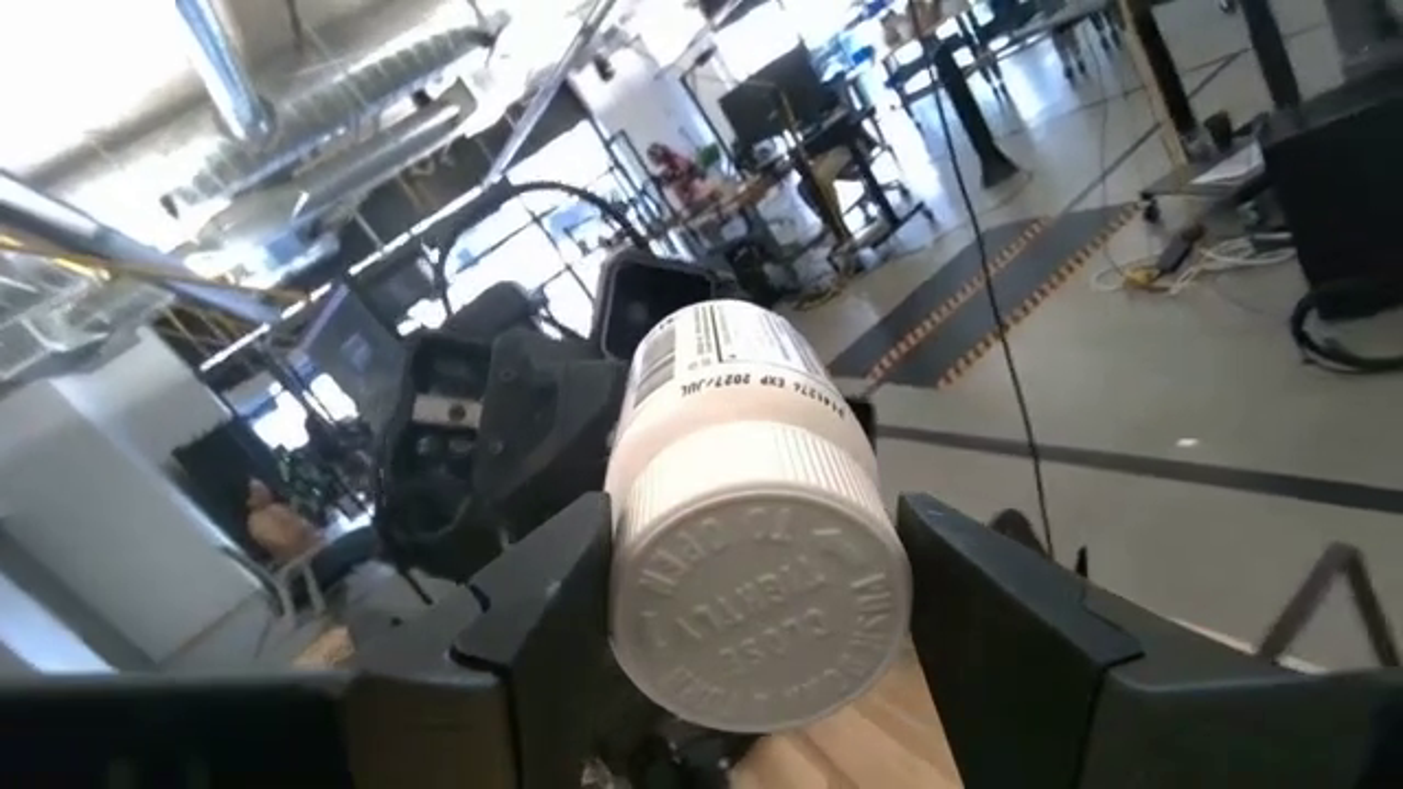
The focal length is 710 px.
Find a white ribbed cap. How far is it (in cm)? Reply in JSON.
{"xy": [761, 570], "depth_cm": 9.8}
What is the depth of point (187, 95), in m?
3.803
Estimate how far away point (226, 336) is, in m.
4.619
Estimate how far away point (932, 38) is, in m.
4.045
